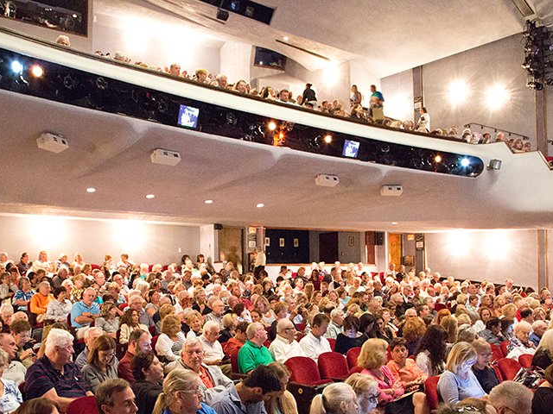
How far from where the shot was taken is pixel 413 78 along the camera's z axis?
16.6 metres

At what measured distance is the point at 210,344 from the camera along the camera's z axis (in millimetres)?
4561

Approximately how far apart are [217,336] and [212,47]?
11.7 meters

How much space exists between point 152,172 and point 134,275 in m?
3.27

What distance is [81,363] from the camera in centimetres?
414

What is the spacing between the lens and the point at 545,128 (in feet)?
46.0

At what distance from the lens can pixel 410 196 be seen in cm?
1079

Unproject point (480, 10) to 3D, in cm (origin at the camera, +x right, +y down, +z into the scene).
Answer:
(492, -473, 1270)

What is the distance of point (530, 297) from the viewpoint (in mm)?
8102

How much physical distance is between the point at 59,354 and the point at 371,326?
10.7ft

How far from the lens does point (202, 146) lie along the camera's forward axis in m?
6.89

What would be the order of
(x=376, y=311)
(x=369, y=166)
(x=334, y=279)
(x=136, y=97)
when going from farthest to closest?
(x=334, y=279), (x=369, y=166), (x=376, y=311), (x=136, y=97)

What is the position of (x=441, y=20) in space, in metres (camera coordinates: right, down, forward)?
(4.02, -4.58, 12.89)

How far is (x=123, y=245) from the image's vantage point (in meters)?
13.4

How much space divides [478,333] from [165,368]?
3.61 metres

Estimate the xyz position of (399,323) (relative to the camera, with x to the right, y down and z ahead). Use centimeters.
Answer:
(166, 158, 709)

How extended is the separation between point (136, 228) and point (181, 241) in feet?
4.65

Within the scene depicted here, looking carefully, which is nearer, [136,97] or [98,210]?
[136,97]

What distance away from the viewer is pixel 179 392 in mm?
2644

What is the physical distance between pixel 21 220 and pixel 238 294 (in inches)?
260

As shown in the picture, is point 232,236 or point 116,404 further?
point 232,236

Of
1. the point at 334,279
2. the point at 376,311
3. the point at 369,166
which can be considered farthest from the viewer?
the point at 334,279

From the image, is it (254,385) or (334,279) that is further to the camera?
(334,279)
